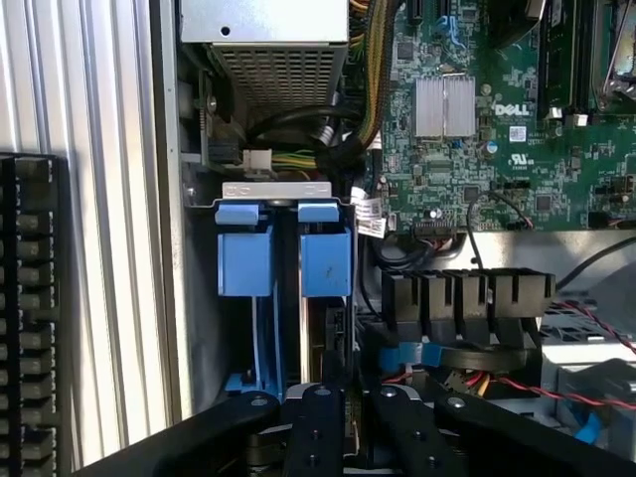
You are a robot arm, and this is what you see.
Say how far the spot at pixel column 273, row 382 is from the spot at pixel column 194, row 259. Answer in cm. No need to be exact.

9 centimeters

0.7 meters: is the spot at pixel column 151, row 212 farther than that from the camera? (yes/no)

no

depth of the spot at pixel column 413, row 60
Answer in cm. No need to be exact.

29 centimeters

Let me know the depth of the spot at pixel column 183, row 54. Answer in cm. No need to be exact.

15 centimeters

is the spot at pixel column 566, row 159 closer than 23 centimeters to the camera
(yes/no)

no

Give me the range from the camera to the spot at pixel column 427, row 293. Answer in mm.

232 millimeters

